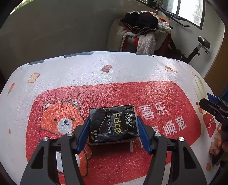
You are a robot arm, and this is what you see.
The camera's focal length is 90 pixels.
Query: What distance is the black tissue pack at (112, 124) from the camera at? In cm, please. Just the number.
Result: 10.3
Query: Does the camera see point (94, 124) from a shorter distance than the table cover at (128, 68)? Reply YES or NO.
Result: YES.
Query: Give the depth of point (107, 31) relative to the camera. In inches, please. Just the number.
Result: 32.9
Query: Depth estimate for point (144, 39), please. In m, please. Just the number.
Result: 0.625
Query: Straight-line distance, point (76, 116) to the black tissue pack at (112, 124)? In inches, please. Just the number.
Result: 2.4
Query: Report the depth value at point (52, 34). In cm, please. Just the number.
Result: 51.0
